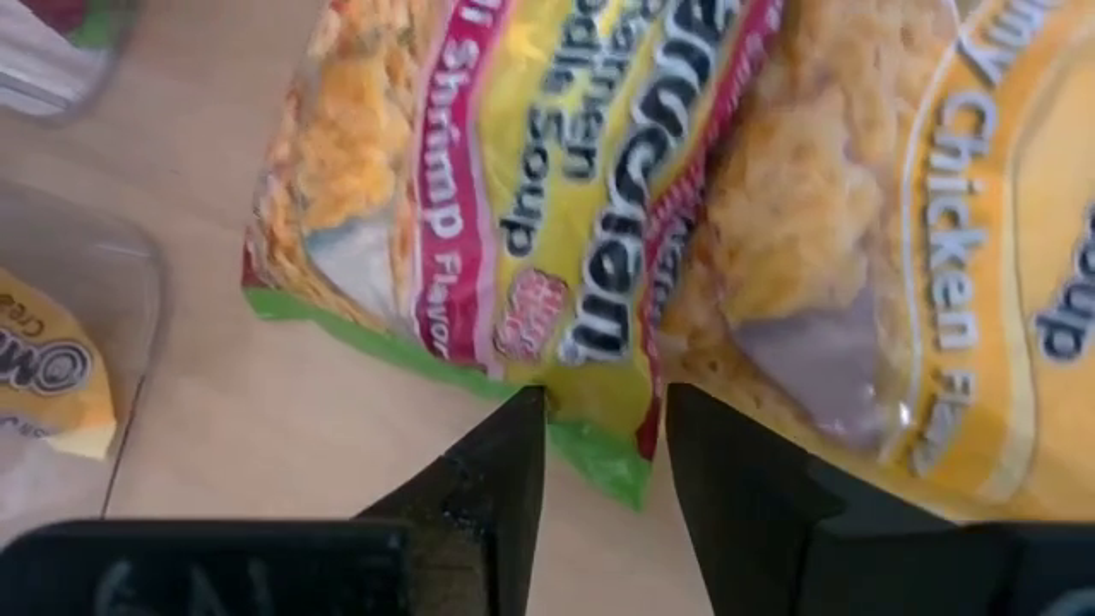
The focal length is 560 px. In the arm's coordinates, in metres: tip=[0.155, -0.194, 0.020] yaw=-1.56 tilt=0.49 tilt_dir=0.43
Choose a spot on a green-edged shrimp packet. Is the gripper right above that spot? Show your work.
Green-edged shrimp packet: at (462, 204)
Spot straight below the gripper: (603, 406)
Offset right in the picture ~ -0.026 m
Offset up in the picture ~ 0.039 m
Picture right, in the arm's axes = (cos(yaw), sin(yaw)) = (cos(-1.56), sin(-1.56)) = (0.011, -1.000)
Picture up, in the arm's axes = (-sin(yaw), cos(yaw)) = (1.000, 0.011)
Move = offset right * picture right + offset up * picture up = -0.026 * (0.011, -1.000) + 0.039 * (1.000, 0.011) = (0.039, 0.026) m
New position = tip + move = (0.155, -0.194) + (0.039, 0.026) = (0.194, -0.168) m
Length of the move = sqrt(0.039**2 + 0.026**2) = 0.047 m
Lined up (within 0.02 m)? 0.047 >= 0.02, so no
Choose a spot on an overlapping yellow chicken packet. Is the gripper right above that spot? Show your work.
Overlapping yellow chicken packet: at (890, 223)
Spot straight below the gripper: (603, 406)
Offset right in the picture ~ 0.051 m
Offset up in the picture ~ 0.033 m
Picture right, in the arm's axes = (cos(yaw), sin(yaw)) = (cos(-1.56), sin(-1.56)) = (0.011, -1.000)
Picture up, in the arm's axes = (-sin(yaw), cos(yaw)) = (1.000, 0.011)
Move = offset right * picture right + offset up * picture up = 0.051 * (0.011, -1.000) + 0.033 * (1.000, 0.011) = (0.034, -0.051) m
New position = tip + move = (0.155, -0.194) + (0.034, -0.051) = (0.189, -0.245) m
Length of the move = sqrt(0.034**2 + (-0.051)**2) = 0.061 m
Lined up (within 0.02 m)? 0.061 >= 0.02, so no
